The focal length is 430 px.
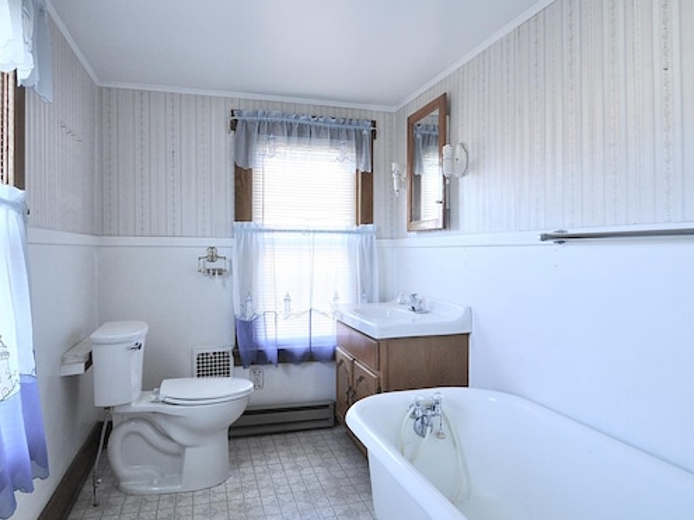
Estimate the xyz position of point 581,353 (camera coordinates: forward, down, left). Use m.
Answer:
(1.74, 0.36, -0.90)

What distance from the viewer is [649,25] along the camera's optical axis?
147 cm

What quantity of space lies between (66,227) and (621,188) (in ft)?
8.01

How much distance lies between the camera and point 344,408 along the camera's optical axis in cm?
286

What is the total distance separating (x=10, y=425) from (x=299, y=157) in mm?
2273

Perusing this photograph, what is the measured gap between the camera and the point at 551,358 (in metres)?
1.87

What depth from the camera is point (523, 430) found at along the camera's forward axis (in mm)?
1832

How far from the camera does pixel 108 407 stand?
2.23 metres

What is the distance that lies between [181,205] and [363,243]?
1.30 meters

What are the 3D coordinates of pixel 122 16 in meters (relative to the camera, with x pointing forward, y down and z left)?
(1.93, -1.13, 1.04)

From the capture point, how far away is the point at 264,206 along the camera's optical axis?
3.02m

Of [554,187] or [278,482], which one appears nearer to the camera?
[554,187]

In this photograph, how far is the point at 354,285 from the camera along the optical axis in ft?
10.4

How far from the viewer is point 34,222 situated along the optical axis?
5.64 feet

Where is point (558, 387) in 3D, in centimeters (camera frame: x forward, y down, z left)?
(184, 52, -86)

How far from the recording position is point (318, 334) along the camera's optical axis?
10.2 ft

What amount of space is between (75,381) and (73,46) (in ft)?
5.82

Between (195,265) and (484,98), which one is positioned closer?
(484,98)

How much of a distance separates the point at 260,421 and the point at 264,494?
29.5 inches

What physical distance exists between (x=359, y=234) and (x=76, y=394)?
2.01 m

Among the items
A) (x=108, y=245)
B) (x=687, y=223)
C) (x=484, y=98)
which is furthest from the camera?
(x=108, y=245)

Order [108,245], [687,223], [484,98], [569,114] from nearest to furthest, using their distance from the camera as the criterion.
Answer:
[687,223] < [569,114] < [484,98] < [108,245]

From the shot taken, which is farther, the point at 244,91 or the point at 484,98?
the point at 244,91
